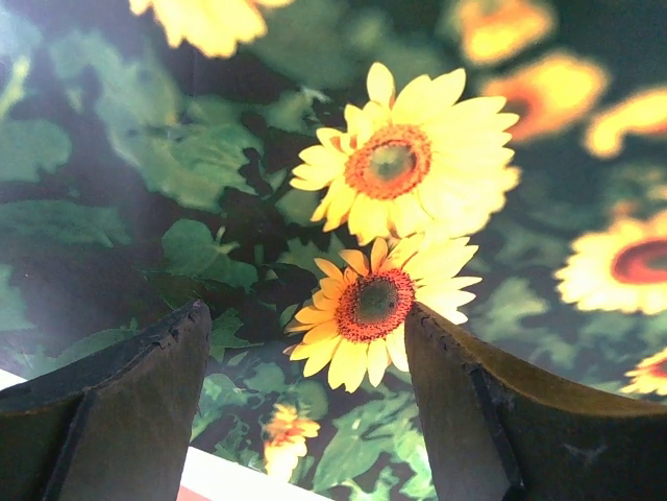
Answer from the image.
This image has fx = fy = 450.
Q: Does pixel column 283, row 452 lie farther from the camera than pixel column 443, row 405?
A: yes
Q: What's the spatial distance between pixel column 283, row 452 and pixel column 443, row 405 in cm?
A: About 10.0 centimeters apart.
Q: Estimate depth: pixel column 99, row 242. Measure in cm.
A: 13.0 centimeters from the camera.
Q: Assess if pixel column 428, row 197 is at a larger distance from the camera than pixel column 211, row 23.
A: yes
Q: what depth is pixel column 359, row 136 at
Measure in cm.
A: 14.5 centimeters.
